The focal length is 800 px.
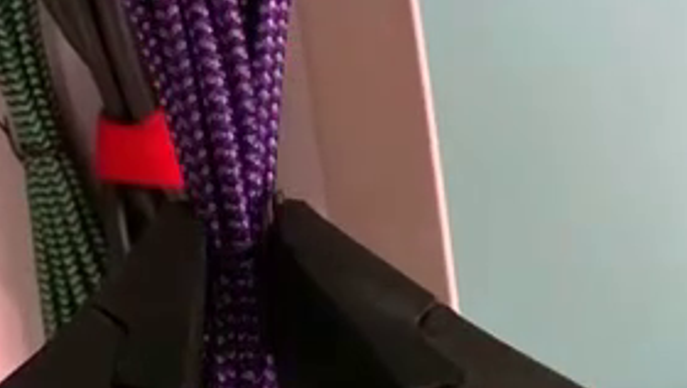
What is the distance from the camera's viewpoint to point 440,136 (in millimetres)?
210

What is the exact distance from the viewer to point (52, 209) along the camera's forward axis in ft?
0.573

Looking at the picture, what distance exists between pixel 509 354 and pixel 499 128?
14.8 cm

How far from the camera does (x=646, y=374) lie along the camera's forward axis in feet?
0.818

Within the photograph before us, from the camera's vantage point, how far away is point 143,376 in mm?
62

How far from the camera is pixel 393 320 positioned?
0.077 meters

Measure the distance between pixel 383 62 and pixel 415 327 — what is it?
0.093 m

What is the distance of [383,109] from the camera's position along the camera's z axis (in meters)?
0.166

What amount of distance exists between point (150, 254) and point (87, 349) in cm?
2.2

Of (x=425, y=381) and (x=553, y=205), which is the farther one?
(x=553, y=205)

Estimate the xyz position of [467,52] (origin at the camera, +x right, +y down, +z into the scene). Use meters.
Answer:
(0.030, -0.036, 0.208)

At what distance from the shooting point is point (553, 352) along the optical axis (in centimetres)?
23.6

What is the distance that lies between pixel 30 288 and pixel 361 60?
9.6 centimetres

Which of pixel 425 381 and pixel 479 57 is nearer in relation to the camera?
pixel 425 381

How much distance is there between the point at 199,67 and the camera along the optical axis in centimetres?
9.4

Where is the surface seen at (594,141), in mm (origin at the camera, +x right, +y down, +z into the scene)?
(64, -15, 226)

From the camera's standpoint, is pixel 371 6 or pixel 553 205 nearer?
pixel 371 6

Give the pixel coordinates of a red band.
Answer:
[138, 151]
